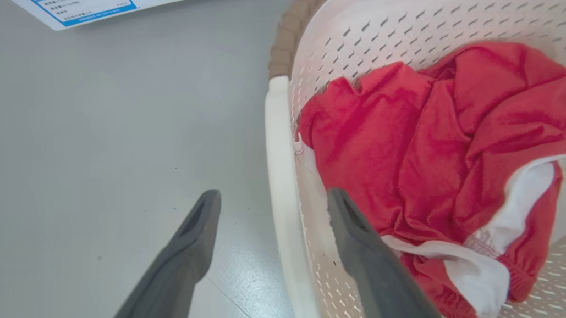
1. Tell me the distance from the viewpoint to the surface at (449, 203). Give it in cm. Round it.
20 centimeters.
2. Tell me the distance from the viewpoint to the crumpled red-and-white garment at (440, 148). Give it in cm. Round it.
20 centimeters.
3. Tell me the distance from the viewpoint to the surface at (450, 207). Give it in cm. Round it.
20 centimeters.
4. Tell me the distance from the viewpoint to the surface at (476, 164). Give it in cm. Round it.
19 centimeters.
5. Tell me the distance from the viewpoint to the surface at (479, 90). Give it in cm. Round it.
19 centimeters.
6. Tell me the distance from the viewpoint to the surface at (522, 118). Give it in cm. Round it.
18 centimeters.
